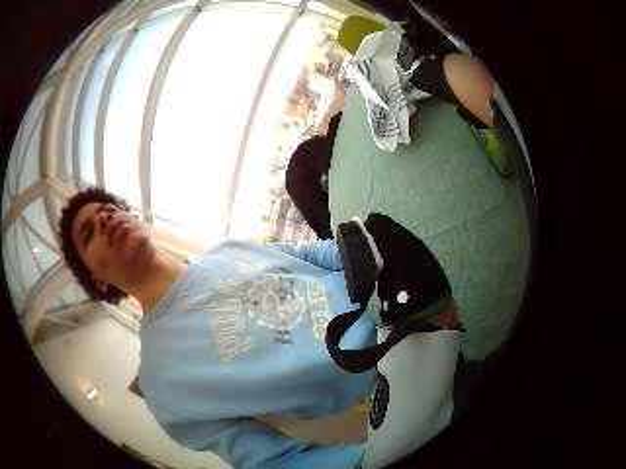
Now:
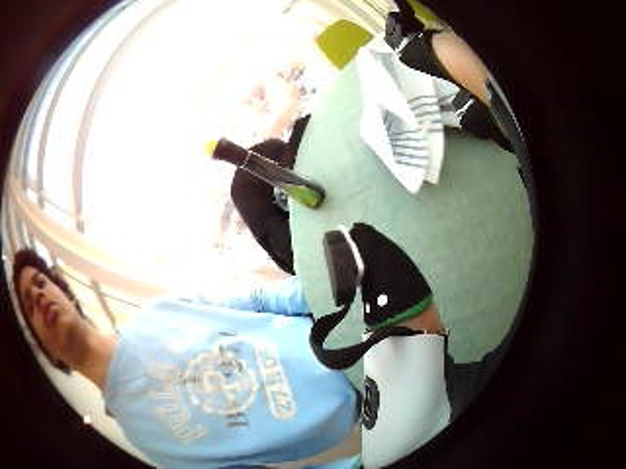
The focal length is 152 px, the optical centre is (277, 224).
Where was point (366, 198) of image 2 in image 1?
[371, 166]
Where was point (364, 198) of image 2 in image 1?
[370, 166]
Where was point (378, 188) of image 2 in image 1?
[378, 158]
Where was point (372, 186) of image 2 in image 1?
[375, 157]
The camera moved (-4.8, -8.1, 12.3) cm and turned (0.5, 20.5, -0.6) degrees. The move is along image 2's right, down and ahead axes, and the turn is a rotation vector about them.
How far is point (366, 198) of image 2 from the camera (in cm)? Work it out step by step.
Same point in image 1: (371, 166)
Lens distortion: too large to triangulate
Depth ~ 21.7 cm
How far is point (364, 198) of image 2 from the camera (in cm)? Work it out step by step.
Same point in image 1: (370, 166)
Lens distortion: too large to triangulate
Depth ~ 22.1 cm
